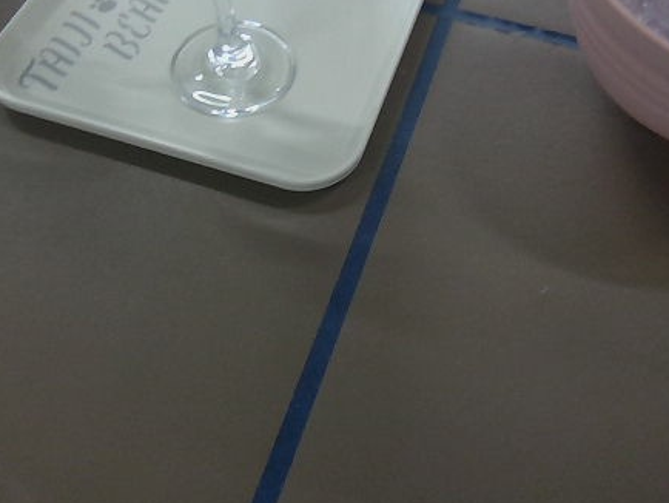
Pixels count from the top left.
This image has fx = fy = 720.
Identify whichever of pixel column 413, row 497 and pixel column 500, row 121 lies farther from the camera. Answer in a sentence.
I'd go with pixel column 500, row 121.
Find the depth of pixel column 466, row 226. Report lengths in cm. Answer in a sentence.
It's roughly 34.8 centimeters from the lens.
Which would the camera see as farther away: pixel column 592, row 378 or pixel column 390, row 5? Tell me briefly.
Pixel column 390, row 5, I'd say.
Along the viewing direction, how far away is pixel column 298, row 315, in cm? Tell me briefly.
Close to 32.8 centimeters.
From this vantage point, how far off is pixel column 466, row 465, in cm? Tell me briefly.
Depth: 29.8 centimeters.
